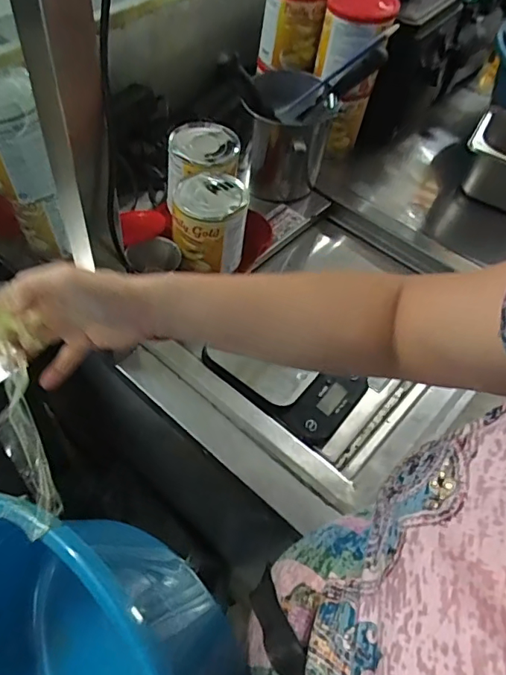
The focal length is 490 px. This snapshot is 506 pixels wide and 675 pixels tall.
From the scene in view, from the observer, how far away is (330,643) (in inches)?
11.44

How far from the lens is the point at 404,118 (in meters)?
0.95

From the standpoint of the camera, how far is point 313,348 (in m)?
0.38

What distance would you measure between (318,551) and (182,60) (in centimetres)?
90.0

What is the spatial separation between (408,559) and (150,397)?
42.2cm

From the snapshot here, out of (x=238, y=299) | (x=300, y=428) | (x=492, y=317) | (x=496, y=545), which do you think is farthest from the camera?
(x=300, y=428)

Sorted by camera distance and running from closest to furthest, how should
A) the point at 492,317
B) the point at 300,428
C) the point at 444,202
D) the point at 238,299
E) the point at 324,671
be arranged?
the point at 324,671, the point at 492,317, the point at 238,299, the point at 300,428, the point at 444,202

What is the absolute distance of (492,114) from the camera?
857 millimetres

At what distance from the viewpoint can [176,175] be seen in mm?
697

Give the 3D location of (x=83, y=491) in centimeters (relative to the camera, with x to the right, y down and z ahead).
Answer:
(-31.3, 28.4, 86.1)

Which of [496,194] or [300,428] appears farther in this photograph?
[496,194]

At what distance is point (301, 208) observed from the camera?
32.80 inches

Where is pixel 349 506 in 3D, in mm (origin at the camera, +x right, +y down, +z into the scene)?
(102, 186, 541)

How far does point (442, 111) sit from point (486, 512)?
983 mm

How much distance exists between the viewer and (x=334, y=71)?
2.571 feet

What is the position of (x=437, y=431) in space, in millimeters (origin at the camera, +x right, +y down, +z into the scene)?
(215, 114, 606)

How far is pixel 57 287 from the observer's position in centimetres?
31.8

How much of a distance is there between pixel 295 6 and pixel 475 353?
67.5cm

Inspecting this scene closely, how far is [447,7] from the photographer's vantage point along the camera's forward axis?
33.44 inches

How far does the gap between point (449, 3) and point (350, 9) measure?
0.22m

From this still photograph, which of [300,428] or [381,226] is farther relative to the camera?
[381,226]

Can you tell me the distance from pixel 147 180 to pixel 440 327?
58.8 centimetres

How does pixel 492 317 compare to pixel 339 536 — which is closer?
pixel 492 317
